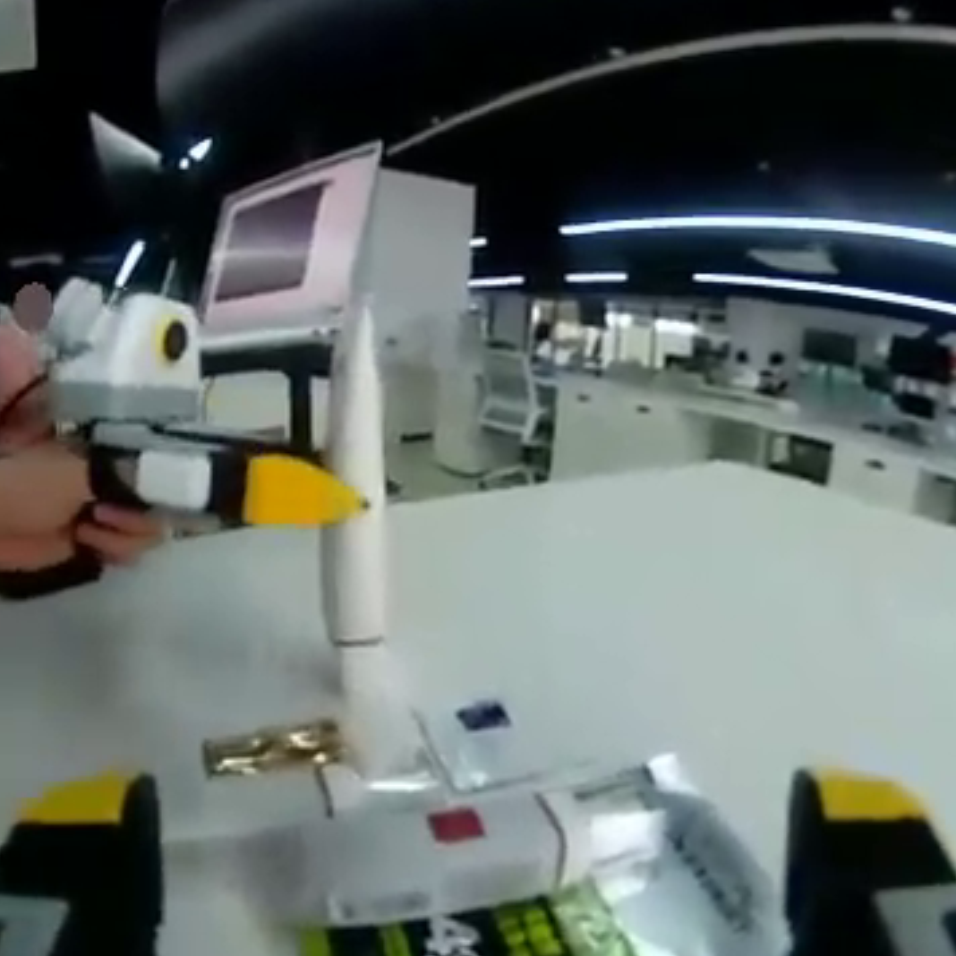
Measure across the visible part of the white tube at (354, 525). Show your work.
Actual size ≈ 13.9 cm
Endpoints: (354, 318), (354, 645)
Size in pixels = 645 - 318 = 327 px
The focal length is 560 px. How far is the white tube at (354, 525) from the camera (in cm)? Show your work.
Distance from the camera = focal length * actual size / size in pixels = 560 * 13.9 / 327 = 23.8 cm
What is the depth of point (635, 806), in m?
0.163
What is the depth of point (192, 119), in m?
0.713
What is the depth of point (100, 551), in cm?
25.1
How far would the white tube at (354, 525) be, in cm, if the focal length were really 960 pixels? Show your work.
Distance from the camera = focal length * actual size / size in pixels = 960 * 13.9 / 327 = 40.8 cm
